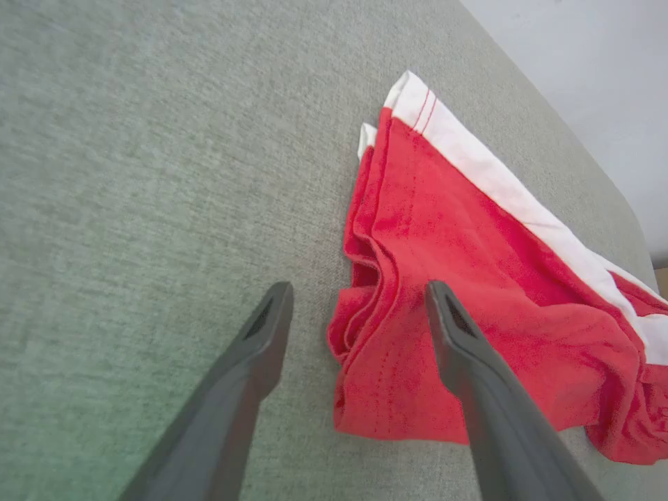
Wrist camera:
Query: depth from camera for the spot at pixel (124, 48)
a. 10.6 centimeters b. 7.2 centimeters c. 15.6 centimeters d. 23.0 centimeters
Result: a
Query: What's the straight distance from the spot at pixel (379, 130) over to the spot at pixel (536, 218)?
a. 10.0 centimeters b. 6.1 centimeters c. 3.7 centimeters
Result: a
Query: Tell me how far into the scene the spot at pixel (383, 217) sits, measured from the camera.
a. 13.5 centimeters b. 6.4 centimeters c. 28.5 centimeters d. 60.0 centimeters
Result: a
Query: Please compute the straight-line distance between the spot at pixel (92, 72) and the spot at pixel (124, 48).
Result: 1.3 centimeters
Query: Who is nearer to the camera, the spot at pixel (536, 218) or the spot at pixel (97, 327)?
a. the spot at pixel (97, 327) b. the spot at pixel (536, 218)
Result: a
Query: depth from camera for the spot at pixel (92, 72)
a. 17.1 centimeters b. 10.0 centimeters
Result: b
Query: Okay, the spot at pixel (262, 81) versus the spot at pixel (379, 130): which one's closer to the camera?
a. the spot at pixel (379, 130) b. the spot at pixel (262, 81)
Result: b
Query: Between the spot at pixel (97, 327) and the spot at pixel (262, 81), how far is it?
a. 6.3 centimeters b. 9.5 centimeters
Result: b
